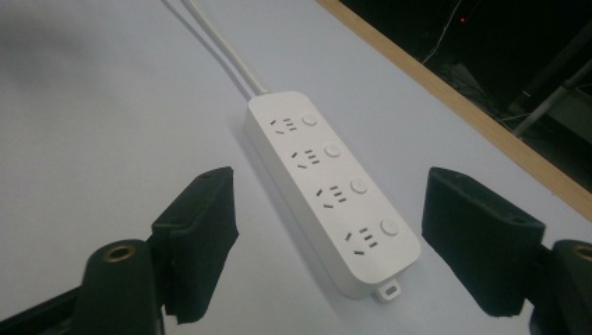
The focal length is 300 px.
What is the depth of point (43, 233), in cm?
20.4
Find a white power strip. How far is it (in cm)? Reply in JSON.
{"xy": [365, 242], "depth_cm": 22.4}
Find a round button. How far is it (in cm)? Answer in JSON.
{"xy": [388, 226], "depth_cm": 23.5}
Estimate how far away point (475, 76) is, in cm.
182.0
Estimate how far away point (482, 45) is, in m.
1.75
